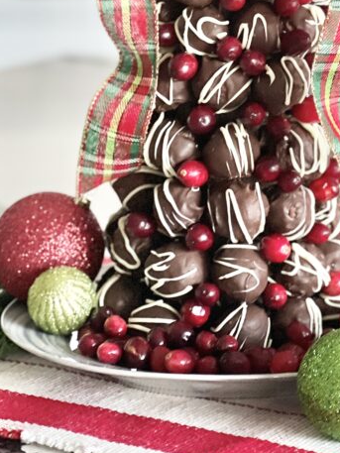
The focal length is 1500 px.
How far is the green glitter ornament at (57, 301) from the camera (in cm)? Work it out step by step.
Opposite edges: (26, 301), (97, 301)
Real size ≈ 4.0 cm
Size in pixels = 97 - 26 = 71 px
Depth = focal length × real size / size in pixels = 1500 × 4.0 / 71 = 84.5 cm
